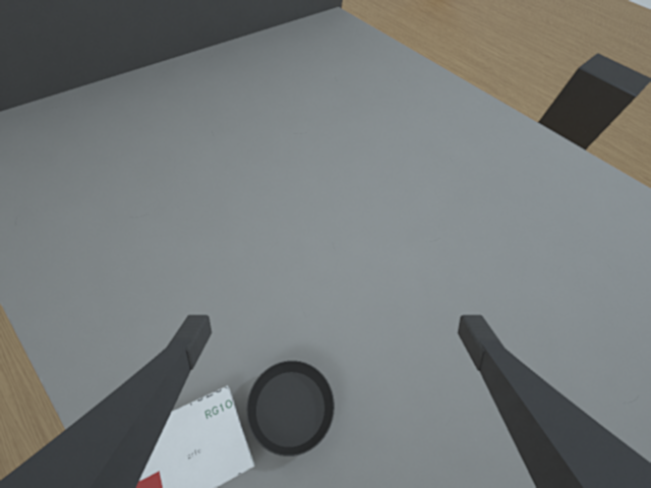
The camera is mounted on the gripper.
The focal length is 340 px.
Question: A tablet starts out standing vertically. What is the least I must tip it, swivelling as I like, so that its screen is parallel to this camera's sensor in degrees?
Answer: 56°

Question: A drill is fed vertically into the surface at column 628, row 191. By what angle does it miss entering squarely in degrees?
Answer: 0°

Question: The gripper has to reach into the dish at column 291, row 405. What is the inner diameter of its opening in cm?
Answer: 8.1 centimetres

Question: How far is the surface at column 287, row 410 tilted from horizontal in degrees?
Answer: 0°

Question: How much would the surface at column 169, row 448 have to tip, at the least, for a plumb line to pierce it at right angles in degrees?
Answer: 0°

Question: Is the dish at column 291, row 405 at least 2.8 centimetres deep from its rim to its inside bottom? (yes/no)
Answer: No

